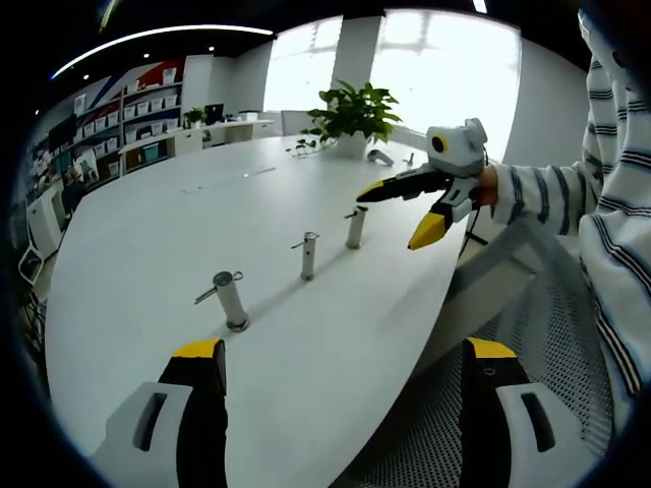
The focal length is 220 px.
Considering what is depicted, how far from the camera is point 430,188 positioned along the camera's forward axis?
27.7 cm

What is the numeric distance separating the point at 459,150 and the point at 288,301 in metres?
0.273

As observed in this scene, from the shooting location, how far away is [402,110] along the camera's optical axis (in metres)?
2.111

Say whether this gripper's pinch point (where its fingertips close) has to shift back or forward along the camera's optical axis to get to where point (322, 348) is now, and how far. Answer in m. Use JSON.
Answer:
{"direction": "forward", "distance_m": 0.078}

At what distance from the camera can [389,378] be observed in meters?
0.173

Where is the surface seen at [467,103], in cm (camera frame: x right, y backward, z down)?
(138.6, -161.9, -157.1)

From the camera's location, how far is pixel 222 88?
3.803m

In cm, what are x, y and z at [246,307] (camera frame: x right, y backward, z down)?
(-10.3, -21.6, 6.6)

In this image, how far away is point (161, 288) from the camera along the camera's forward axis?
0.670ft

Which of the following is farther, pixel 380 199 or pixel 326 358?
pixel 380 199

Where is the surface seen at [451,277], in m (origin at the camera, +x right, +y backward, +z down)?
(0.178, -0.308, 0.047)

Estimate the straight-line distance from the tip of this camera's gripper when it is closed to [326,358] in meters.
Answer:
0.086

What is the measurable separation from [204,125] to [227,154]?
9.646 ft

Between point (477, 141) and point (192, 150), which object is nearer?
point (477, 141)

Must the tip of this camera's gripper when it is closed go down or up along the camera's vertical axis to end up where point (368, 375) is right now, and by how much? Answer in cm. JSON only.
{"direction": "down", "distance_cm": 6.1}

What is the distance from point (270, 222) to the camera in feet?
1.200

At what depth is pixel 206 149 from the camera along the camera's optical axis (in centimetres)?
84.2

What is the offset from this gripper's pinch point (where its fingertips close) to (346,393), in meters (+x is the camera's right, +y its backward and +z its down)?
(0.002, -0.042, 0.070)

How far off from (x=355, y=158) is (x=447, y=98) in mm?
1875

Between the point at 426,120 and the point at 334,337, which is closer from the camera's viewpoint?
the point at 334,337

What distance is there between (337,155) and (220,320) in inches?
34.40

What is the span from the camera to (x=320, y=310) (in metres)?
0.232

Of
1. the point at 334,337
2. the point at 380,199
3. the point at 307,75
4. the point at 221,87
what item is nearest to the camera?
the point at 334,337

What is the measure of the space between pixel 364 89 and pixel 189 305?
0.968 m

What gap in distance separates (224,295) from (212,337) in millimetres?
61

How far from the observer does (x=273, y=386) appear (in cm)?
15.2

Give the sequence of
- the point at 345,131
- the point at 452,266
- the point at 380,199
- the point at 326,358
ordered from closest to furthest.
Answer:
the point at 326,358
the point at 380,199
the point at 452,266
the point at 345,131
